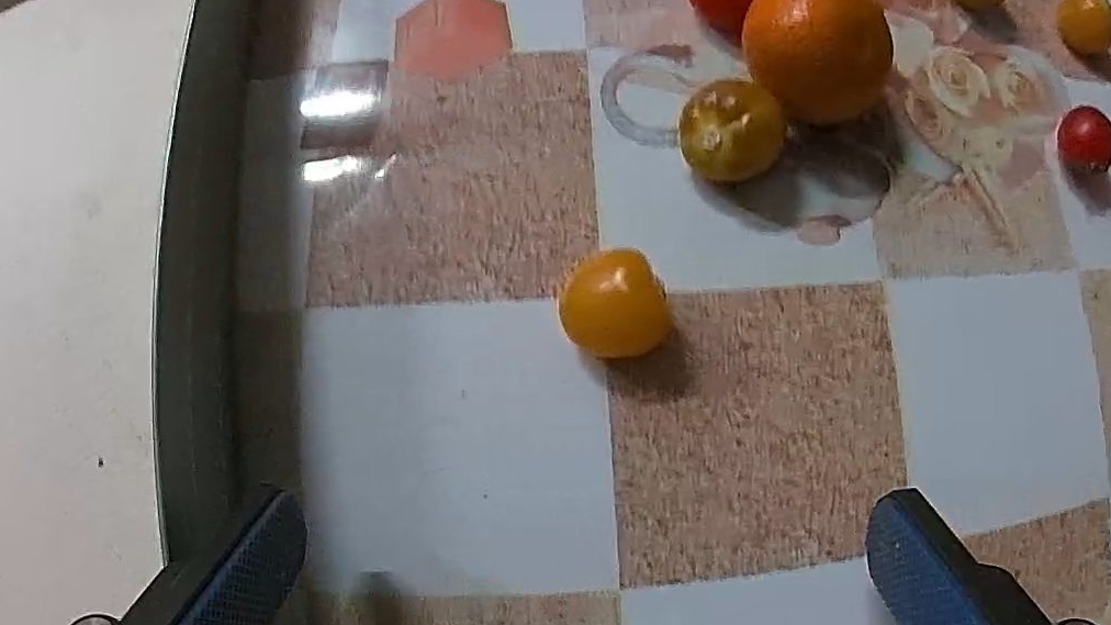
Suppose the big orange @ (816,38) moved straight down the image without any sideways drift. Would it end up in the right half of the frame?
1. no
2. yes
2. yes
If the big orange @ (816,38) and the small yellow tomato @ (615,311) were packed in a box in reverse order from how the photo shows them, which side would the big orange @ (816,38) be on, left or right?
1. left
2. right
1. left
